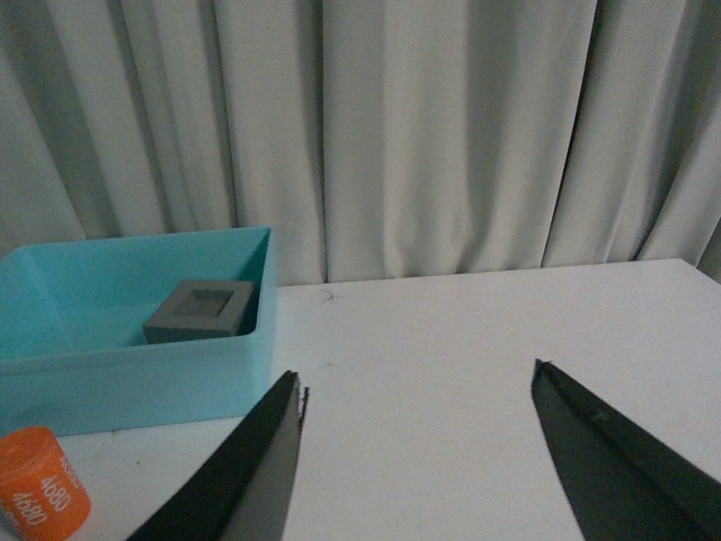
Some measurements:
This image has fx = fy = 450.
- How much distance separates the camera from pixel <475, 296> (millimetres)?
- 611 millimetres.
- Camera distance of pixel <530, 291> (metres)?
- 0.62 metres.
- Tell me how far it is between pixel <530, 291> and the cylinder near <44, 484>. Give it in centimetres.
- 56 centimetres.
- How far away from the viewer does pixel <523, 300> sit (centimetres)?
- 60 centimetres.
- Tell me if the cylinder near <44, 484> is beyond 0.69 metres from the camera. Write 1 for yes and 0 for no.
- 0
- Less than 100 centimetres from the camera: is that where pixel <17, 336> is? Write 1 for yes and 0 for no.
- 1
